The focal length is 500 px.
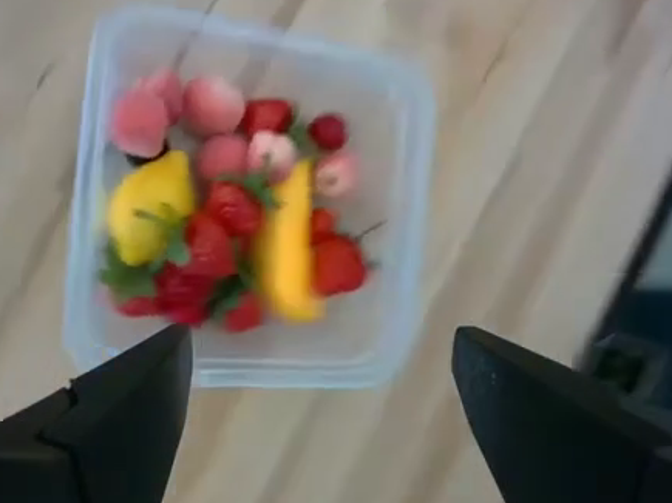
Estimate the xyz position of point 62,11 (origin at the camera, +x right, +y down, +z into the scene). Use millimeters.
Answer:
(-148, -131, 257)

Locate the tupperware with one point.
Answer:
(414, 209)

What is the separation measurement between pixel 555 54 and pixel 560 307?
18.8 cm

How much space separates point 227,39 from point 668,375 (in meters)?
0.370

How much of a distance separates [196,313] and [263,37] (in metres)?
0.171

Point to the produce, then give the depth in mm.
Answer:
(229, 222), 249 mm

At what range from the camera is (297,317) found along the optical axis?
0.289 metres

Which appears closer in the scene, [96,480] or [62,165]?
[96,480]

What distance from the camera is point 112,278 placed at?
24.3 centimetres

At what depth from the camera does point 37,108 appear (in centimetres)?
25.4

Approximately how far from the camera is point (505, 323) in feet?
1.257

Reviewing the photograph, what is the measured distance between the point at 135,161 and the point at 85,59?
0.228ft

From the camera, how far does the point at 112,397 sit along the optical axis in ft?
0.222

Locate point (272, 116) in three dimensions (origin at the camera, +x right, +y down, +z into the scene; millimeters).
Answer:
(-35, -74, 274)

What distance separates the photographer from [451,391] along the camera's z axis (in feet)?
1.209

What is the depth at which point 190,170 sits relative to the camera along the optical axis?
0.271 meters

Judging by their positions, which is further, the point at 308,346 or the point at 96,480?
the point at 308,346

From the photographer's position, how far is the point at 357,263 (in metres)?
0.276

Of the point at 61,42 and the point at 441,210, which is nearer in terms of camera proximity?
the point at 61,42
